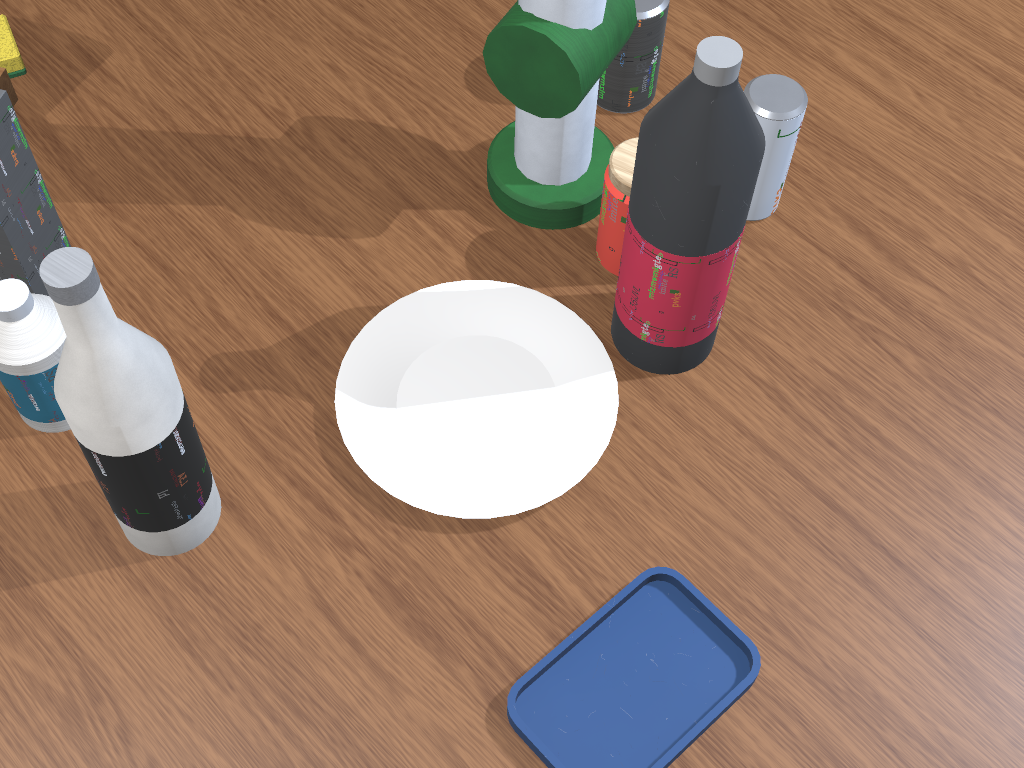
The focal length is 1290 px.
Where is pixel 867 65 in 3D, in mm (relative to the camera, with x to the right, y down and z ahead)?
(352, -315, 1276)

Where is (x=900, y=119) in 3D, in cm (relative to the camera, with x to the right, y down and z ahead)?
(37.2, -25.4, 123.6)

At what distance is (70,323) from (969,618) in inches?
26.16

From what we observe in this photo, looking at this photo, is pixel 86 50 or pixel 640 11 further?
pixel 86 50

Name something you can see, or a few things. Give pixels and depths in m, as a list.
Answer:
- bottle [687,214]: 0.902 m

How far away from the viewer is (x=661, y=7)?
113.8 cm

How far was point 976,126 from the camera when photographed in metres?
1.233

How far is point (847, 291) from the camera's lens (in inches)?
44.14

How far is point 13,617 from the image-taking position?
0.941 m

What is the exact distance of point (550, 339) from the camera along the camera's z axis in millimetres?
1074

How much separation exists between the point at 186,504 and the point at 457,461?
0.213 m

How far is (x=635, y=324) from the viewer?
1031mm

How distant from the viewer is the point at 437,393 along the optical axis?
105.0 centimetres

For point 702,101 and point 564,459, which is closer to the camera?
point 702,101

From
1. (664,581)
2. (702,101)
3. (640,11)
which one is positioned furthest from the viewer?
(640,11)

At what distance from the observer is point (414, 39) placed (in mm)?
1283

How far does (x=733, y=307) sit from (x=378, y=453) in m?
0.334

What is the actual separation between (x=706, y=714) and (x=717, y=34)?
70.4 cm
